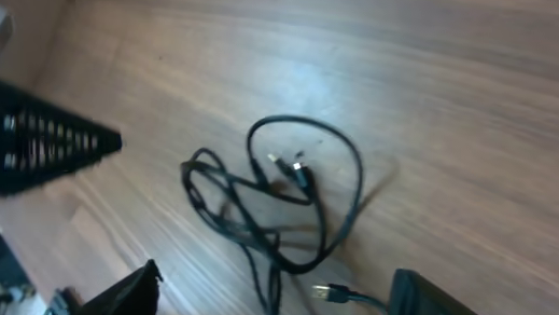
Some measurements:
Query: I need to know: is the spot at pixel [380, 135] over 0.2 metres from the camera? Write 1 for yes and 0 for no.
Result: 1
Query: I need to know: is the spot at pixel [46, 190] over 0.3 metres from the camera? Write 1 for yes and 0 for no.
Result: 1
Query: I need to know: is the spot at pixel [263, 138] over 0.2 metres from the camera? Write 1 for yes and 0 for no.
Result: 1
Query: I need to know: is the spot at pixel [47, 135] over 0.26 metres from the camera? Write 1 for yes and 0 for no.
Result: 0
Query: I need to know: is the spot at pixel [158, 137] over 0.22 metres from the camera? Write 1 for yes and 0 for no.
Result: 1
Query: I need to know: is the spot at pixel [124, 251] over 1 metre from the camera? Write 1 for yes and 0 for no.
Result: 0
